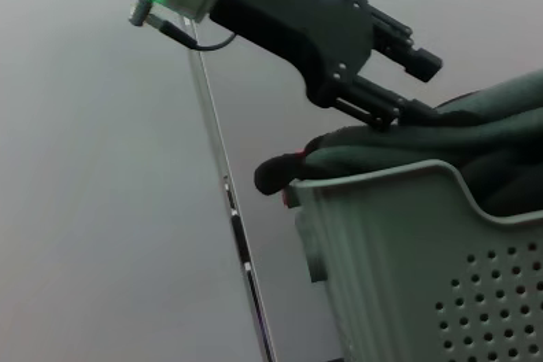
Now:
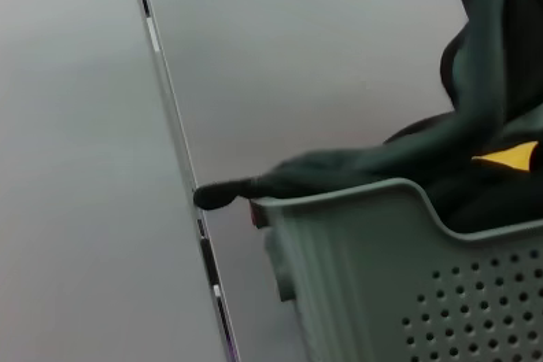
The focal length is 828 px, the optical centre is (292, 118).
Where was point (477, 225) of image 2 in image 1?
[515, 208]
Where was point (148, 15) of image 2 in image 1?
out of view
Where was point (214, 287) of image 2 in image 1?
[245, 264]
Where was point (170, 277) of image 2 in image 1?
[201, 253]
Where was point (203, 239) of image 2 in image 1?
[234, 215]
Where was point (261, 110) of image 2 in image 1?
[292, 86]
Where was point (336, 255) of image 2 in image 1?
[368, 237]
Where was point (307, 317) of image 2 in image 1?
[338, 299]
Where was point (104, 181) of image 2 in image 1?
[135, 157]
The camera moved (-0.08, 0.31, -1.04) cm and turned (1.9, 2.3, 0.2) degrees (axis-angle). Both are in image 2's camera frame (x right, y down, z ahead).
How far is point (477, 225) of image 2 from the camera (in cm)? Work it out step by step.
Match in image 1: (515, 208)
Lens distortion: small
With the camera's turn undone = (515, 208) rotated by (-1.9, -2.3, -0.2) degrees = (481, 234)
Parallax in y = 234 - 225 = 9 px, too small to triangulate
Estimated depth: about 42.2 cm
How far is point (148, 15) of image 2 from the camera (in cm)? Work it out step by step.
Match in image 1: out of view, so can't triangulate
Estimated depth: about 71.5 cm
